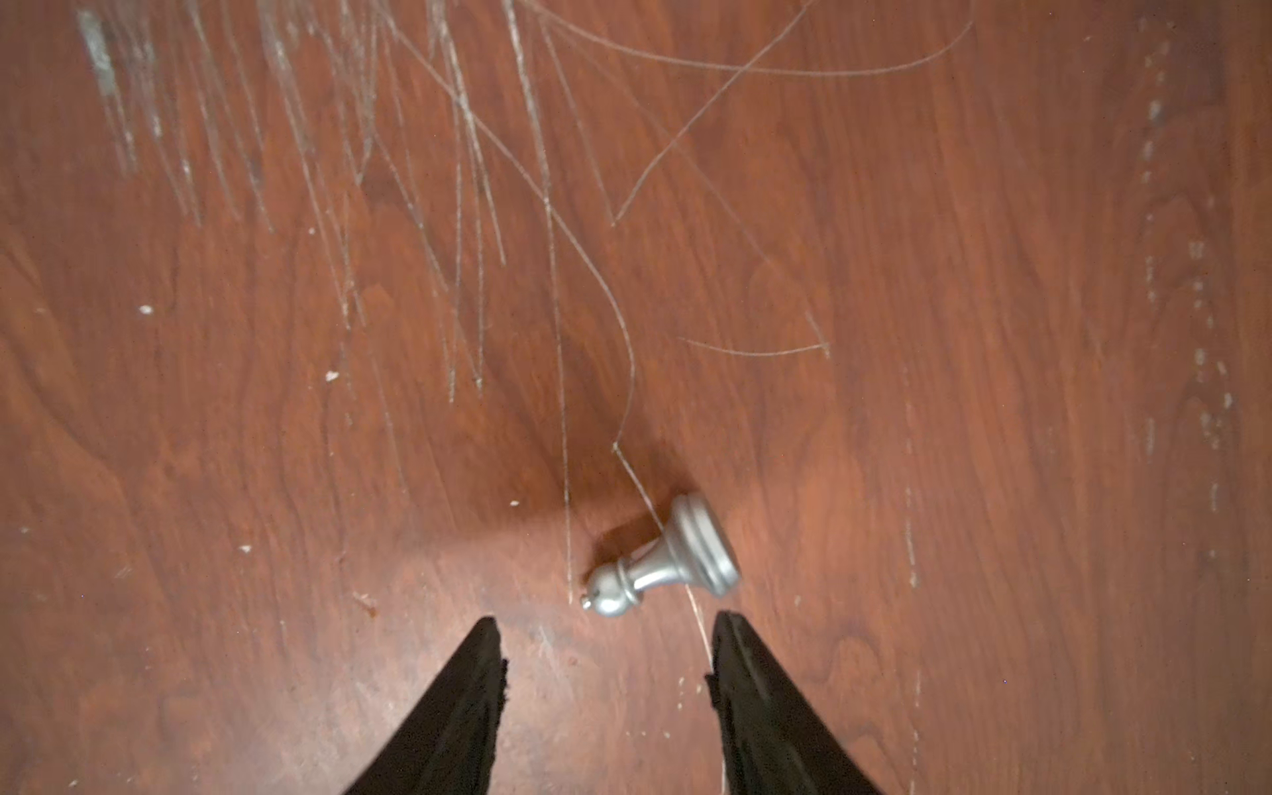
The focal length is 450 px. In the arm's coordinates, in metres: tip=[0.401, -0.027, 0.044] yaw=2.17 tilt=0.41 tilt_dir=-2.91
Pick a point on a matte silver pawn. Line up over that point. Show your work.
Matte silver pawn: at (691, 556)
Going straight down, the gripper lands at: (602, 581)
Error right in the image ≈ 0.025 m
Error up in the image ≈ 0.006 m
Image right, in the arm's axes = (cos(yaw), sin(yaw)) = (cos(2.17), sin(2.17)) = (-0.564, 0.826)
Image up, in the arm's axes = (-sin(yaw), cos(yaw)) = (-0.826, -0.564)
Move = error right * image right + error up * image up = 0.025 * (-0.564, 0.826) + 0.006 * (-0.826, -0.564) = (-0.019, 0.017) m
Target = tip + move = (0.401, -0.027) + (-0.019, 0.017) = (0.382, -0.010) m
Length of the move = sqrt((-0.019)^2 + 0.017^2) = 0.025 m
Lined up to begin with (within 0.02 m)? 0.025 >= 0.02, so no
